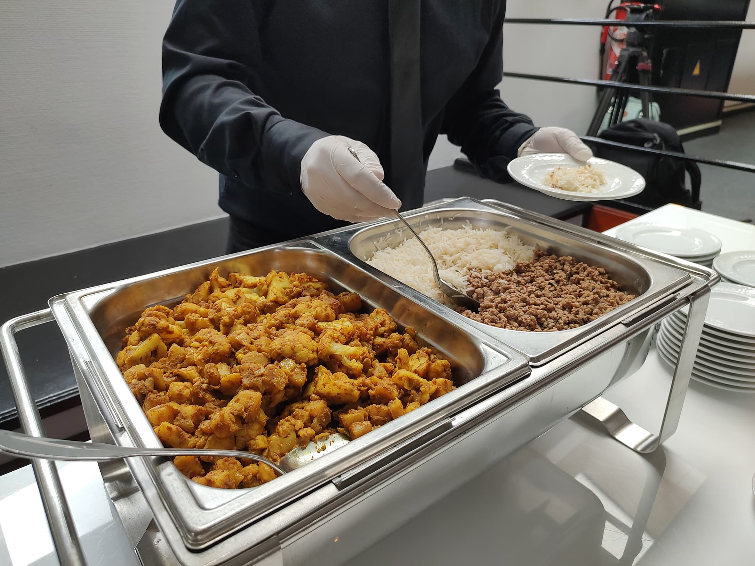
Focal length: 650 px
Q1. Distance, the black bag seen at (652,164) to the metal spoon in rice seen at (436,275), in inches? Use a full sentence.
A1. The black bag seen at (652,164) and the metal spoon in rice seen at (436,275) are 51.1 inches apart.

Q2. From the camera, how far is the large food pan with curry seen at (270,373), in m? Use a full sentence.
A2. Along the camera's viewing axis, the large food pan with curry seen at (270,373) is 0.550 metres out.

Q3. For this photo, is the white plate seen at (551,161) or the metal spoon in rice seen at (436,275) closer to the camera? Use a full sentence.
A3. In the depth comparison of the white plate seen at (551,161) and the metal spoon in rice seen at (436,275), the closer one is the metal spoon in rice.

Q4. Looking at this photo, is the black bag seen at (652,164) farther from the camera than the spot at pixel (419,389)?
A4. Yes.

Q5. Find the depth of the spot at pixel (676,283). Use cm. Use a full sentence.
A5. Looking through the camera, the spot at pixel (676,283) is about 68.7 centimetres away.

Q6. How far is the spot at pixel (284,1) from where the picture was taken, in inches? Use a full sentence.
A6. From where the picture was taken, the spot at pixel (284,1) is about 32.4 inches away.

